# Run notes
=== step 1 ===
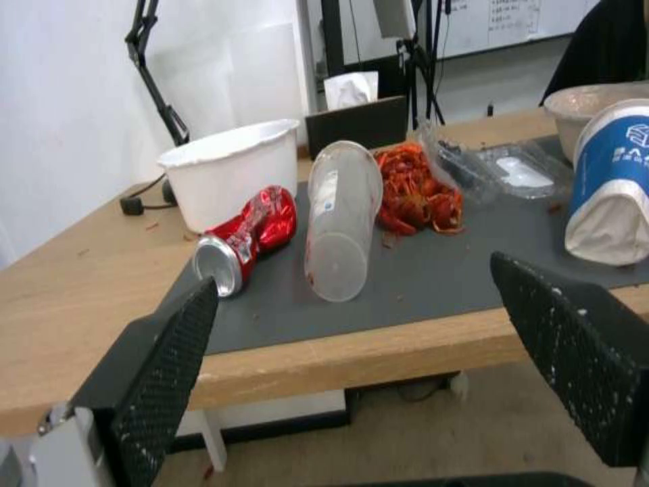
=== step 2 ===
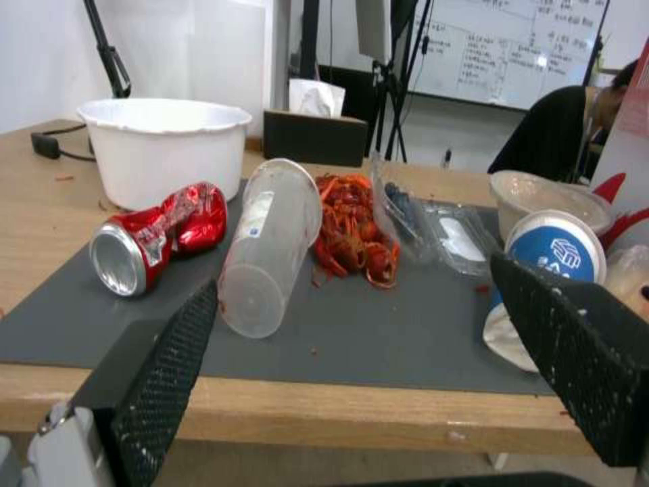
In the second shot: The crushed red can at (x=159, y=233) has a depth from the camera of 309 mm.
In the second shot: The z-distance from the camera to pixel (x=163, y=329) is 89 mm.
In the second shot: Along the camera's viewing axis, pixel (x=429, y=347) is 303 mm out.
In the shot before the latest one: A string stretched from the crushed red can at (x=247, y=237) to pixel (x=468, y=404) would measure 1100 mm.
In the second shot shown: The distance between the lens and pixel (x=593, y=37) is 2426 mm.
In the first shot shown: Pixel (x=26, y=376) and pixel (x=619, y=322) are 427 mm apart.
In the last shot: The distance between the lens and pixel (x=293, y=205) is 327 mm.
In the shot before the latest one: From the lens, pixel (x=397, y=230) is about 400 mm away.
